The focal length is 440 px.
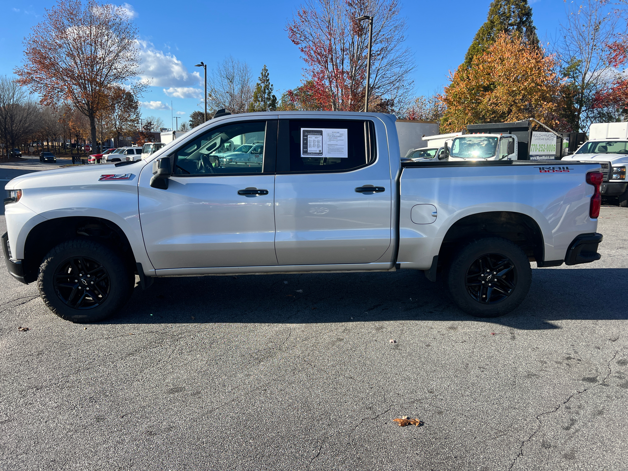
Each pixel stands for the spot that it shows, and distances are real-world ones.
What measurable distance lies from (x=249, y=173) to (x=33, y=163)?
48.4 metres

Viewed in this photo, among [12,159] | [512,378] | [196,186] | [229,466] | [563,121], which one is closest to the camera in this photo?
[229,466]

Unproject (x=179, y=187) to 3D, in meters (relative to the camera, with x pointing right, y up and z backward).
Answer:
(-1.25, 0.45, -4.13)

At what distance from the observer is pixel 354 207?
4.18 metres

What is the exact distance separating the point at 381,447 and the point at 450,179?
2.56 meters

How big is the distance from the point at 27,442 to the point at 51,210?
219 cm

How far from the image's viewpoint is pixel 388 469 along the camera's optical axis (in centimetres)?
237

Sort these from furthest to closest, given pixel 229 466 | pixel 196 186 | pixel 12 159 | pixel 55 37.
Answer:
pixel 12 159 → pixel 55 37 → pixel 196 186 → pixel 229 466

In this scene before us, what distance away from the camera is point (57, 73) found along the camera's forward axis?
33156mm

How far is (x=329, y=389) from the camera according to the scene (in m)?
3.15

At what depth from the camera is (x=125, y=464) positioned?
2.41 meters

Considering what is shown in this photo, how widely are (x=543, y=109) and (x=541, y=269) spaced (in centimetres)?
2047

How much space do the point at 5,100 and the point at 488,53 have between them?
53663 millimetres

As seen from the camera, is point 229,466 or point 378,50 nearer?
point 229,466

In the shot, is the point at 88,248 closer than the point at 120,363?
No

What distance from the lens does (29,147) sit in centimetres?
7288

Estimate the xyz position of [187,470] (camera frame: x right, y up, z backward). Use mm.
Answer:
(-670, -1248, -2363)

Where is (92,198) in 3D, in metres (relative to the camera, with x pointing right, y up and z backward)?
(-2.04, 0.34, -4.09)

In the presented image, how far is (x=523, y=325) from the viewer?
4305mm

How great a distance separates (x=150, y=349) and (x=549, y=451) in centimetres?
302

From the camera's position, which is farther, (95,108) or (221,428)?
(95,108)

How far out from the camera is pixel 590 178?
4246 millimetres

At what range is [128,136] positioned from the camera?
64250mm
